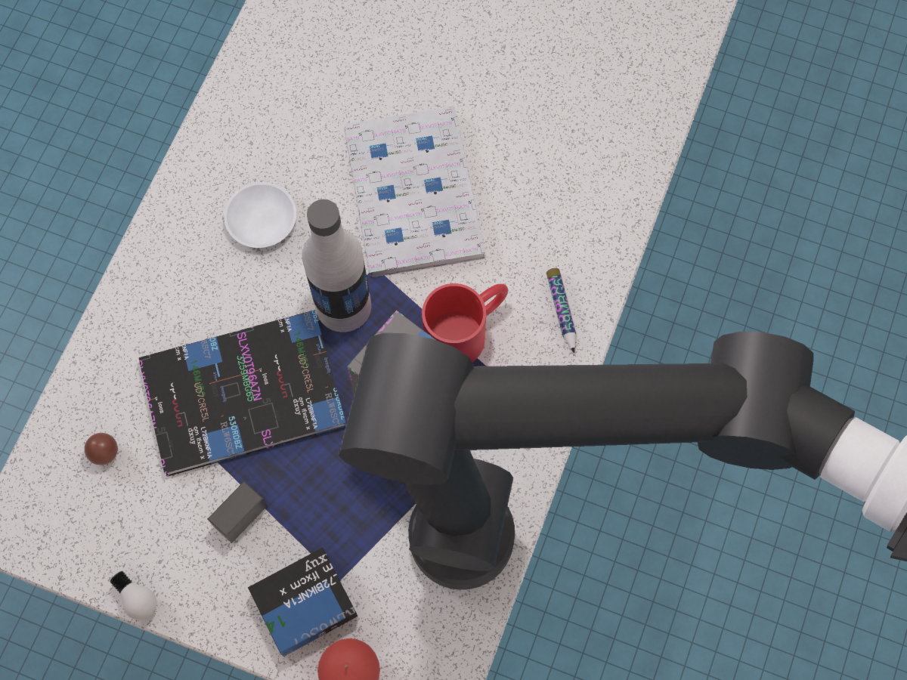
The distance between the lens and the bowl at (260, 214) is 1.48 metres.
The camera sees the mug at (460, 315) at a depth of 1.44 metres.
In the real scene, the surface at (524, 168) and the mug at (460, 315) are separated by 0.19 metres, point to point.
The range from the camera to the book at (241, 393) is 1.40 metres.
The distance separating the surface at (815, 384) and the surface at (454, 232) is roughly 0.97 metres.
